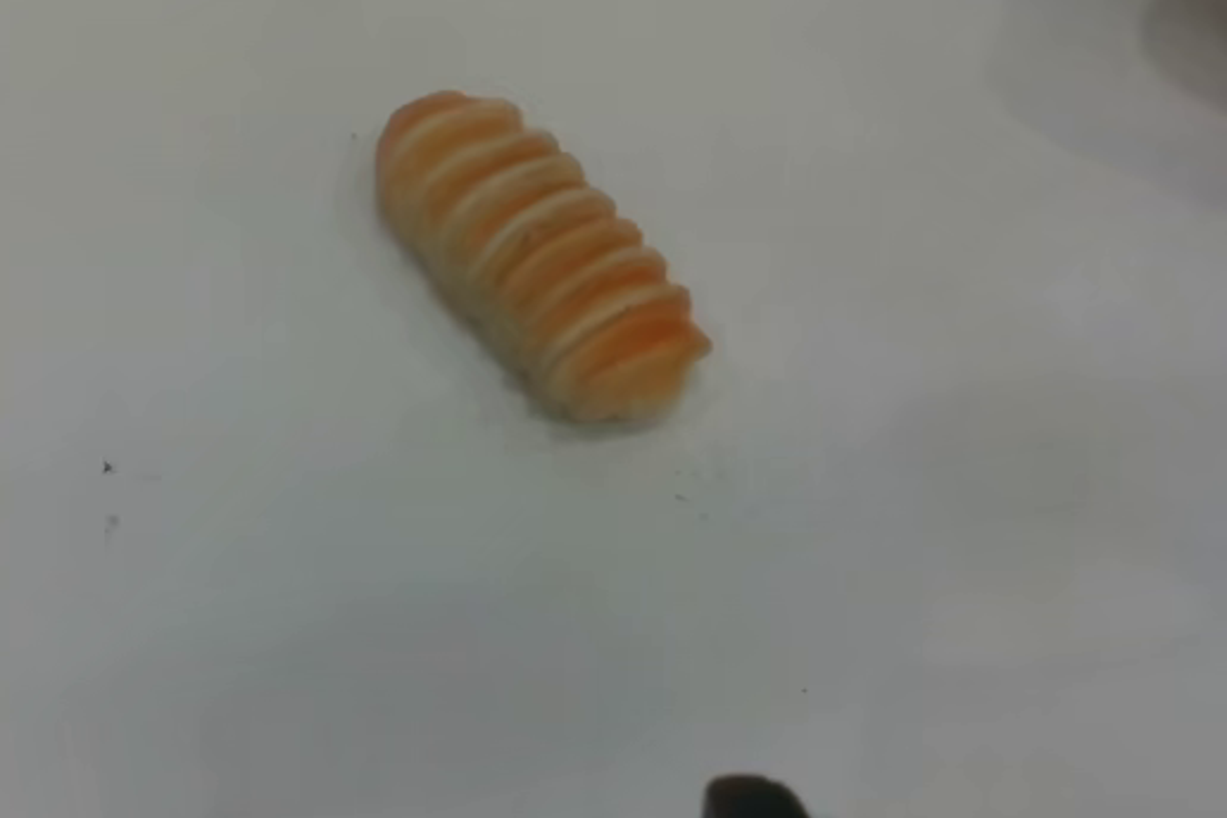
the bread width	6.2 centimetres
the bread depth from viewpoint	46.3 centimetres
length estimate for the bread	13.8 centimetres
